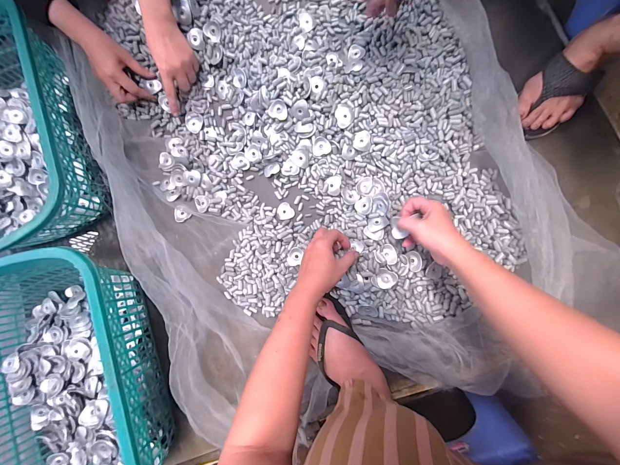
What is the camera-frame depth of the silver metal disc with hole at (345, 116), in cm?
50.4
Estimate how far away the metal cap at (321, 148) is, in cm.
52.8
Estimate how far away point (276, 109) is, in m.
0.52
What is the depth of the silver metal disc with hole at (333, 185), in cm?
52.6
